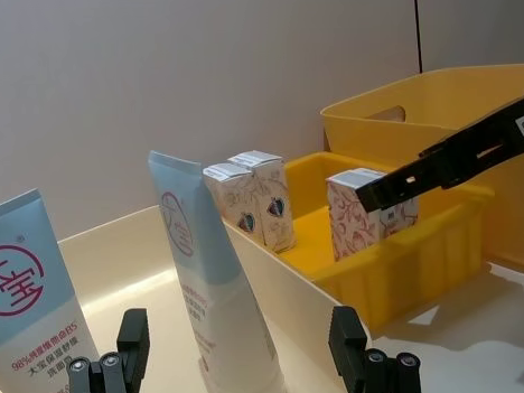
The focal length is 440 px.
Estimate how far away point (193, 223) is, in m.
0.222
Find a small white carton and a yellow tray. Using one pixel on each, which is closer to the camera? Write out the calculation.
Small white carton: at (267, 166), depth ~ 43.7 cm
Yellow tray: at (417, 264), depth ~ 32.4 cm
Depths: 32.4 < 43.7
Answer: yellow tray
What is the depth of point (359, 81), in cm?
54.3
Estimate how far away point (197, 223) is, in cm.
21.9
